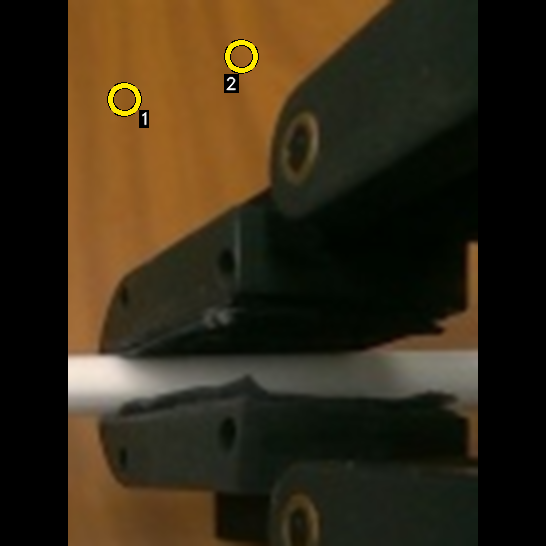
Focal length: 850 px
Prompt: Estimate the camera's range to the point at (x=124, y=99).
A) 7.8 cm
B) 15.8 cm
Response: B

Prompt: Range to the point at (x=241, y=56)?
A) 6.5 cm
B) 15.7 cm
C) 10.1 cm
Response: B

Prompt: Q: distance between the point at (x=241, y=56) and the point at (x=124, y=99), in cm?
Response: 2.2 cm

